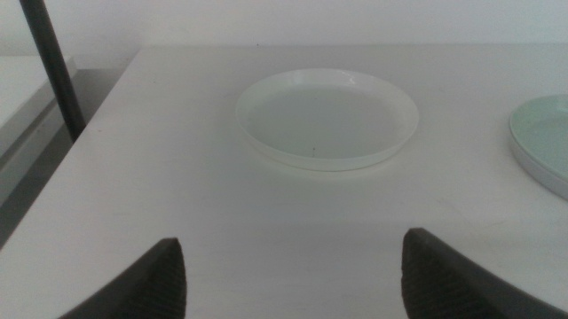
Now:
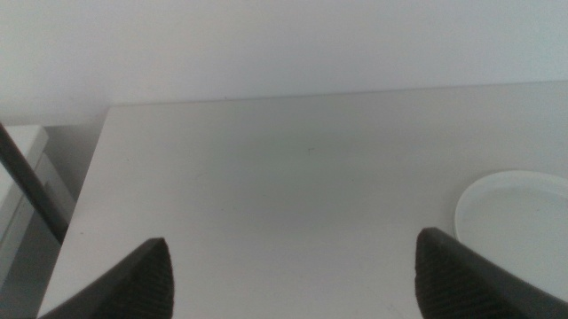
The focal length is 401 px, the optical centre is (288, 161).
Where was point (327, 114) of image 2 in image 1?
[362, 59]
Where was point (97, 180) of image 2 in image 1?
[120, 95]
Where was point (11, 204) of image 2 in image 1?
[31, 111]
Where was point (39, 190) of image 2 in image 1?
[60, 71]
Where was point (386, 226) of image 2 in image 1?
[429, 138]
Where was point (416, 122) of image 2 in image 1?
[458, 66]
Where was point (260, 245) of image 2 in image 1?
[288, 147]
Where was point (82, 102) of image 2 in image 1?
[114, 42]
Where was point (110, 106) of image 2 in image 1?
[141, 49]
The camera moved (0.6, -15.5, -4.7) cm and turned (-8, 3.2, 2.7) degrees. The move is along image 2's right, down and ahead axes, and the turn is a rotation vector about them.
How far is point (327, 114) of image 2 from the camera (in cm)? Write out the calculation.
Match in image 1: (362, 59)
Lens distortion: small
Without the rotation = (362, 59) rotated by (8, -3.2, -2.7) degrees = (336, -5)
Disparity in y = -5 - 114 = -119 px
Pixels from centre = -5 - 161 = -166 px
Depth = (focal length * move down - pixels from centre * move ahead) / disparity = (401 * (-15.5) - (-166) * (-4.7)) / (-119) = (-6215.5 - 780.2) / (-119) = -6995.7 / (-119) = 58.8 cm
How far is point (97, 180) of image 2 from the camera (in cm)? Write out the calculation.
Match in image 1: (120, 95)
Lens distortion: small
Without the rotation = (120, 95) rotated by (8, -3.2, -2.7) degrees = (82, 42)
Disparity in y = 42 - 180 = -138 px
Pixels from centre = 42 - 161 = -119 px
Depth = (focal length * move down - pixels from centre * move ahead) / disparity = (401 * (-15.5) - (-119) * (-4.7)) / (-138) = (-6215.5 - 559.3) / (-138) = -6774.8 / (-138) = 49.1 cm
